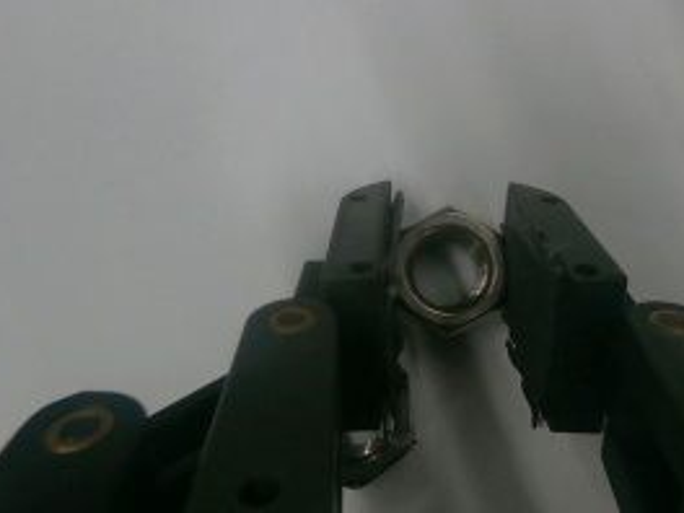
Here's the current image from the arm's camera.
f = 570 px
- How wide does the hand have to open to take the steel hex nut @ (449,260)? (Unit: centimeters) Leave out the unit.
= 1.8
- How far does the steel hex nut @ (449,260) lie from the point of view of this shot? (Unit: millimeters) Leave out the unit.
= 94
